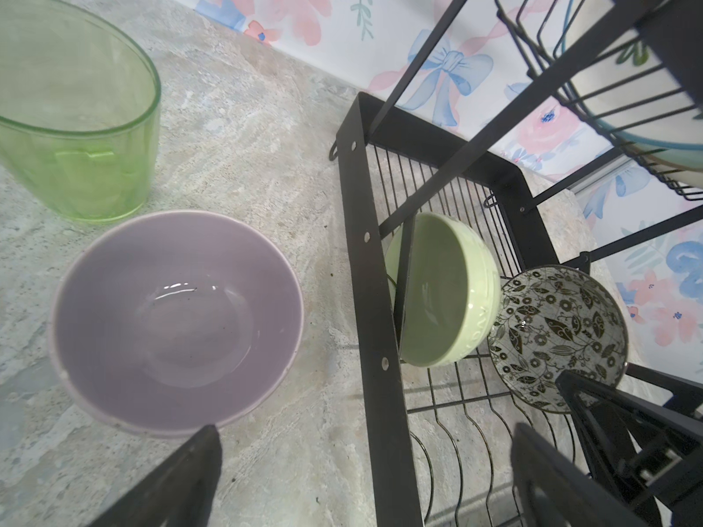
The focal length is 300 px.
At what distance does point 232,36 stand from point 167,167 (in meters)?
0.198

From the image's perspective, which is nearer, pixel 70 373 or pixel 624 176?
pixel 70 373

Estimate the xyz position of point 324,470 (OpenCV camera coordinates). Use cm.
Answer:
(-1.9, 14.0, 21.2)

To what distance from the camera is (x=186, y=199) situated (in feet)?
0.813

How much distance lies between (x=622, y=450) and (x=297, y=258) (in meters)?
0.277

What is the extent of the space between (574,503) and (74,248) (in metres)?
0.274

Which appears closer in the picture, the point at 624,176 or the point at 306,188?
the point at 306,188

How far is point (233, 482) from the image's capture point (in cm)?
18.7

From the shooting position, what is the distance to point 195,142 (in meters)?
0.273

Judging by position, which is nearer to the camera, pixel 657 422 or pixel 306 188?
pixel 657 422

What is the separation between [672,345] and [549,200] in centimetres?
35.9

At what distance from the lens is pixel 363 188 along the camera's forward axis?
25.8 centimetres

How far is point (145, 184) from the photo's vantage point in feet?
0.668

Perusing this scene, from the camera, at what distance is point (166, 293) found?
20.4cm

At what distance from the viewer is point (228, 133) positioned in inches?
11.55

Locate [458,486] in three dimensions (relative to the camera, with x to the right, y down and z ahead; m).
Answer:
(0.096, 0.185, 0.253)

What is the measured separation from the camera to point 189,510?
3.12 inches
